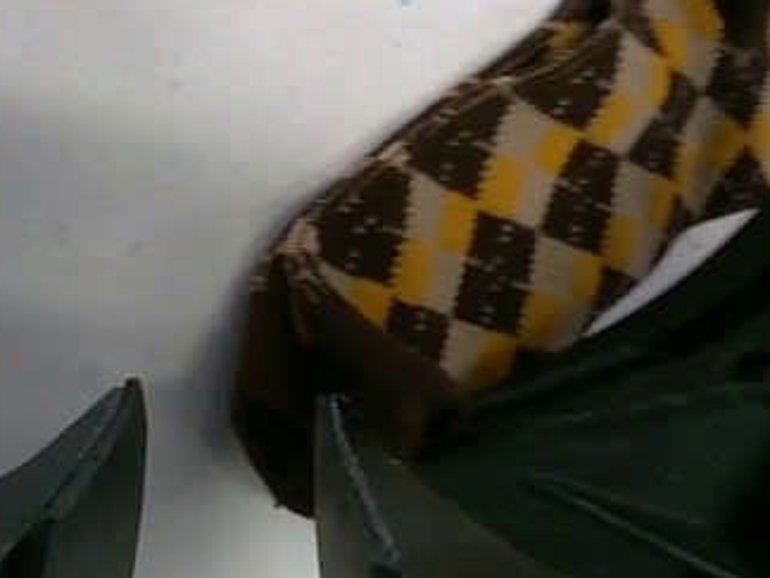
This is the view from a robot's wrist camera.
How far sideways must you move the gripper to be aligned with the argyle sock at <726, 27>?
12 cm right
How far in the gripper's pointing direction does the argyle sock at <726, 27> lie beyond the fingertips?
12 cm
